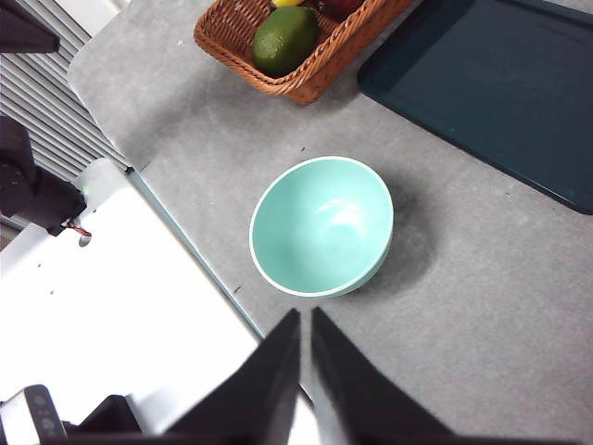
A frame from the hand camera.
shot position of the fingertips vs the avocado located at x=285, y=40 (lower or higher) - lower
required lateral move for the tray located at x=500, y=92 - right
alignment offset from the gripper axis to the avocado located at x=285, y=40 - 18 millimeters to the left, 89 millimeters up
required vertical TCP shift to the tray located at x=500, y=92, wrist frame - 44 millimeters up
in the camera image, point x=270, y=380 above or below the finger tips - below
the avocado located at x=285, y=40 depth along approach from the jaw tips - 359 millimeters
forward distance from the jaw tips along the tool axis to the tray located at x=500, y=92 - 280 millimeters
